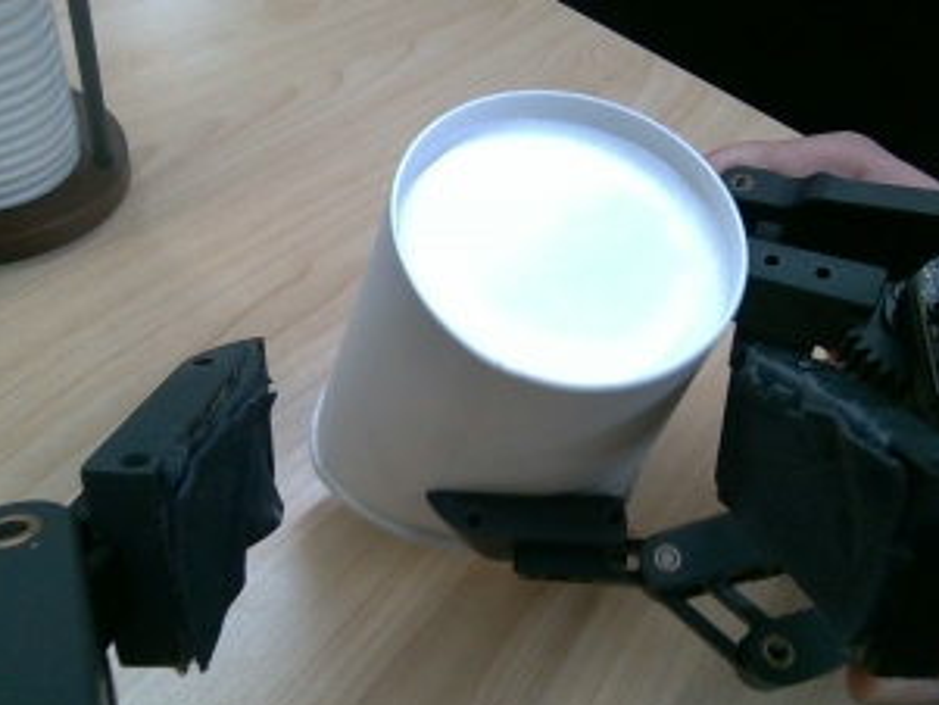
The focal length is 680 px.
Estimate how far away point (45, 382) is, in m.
0.209
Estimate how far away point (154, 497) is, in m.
0.069
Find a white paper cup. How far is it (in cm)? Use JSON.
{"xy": [556, 272], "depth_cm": 10.8}
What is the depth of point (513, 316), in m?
0.104
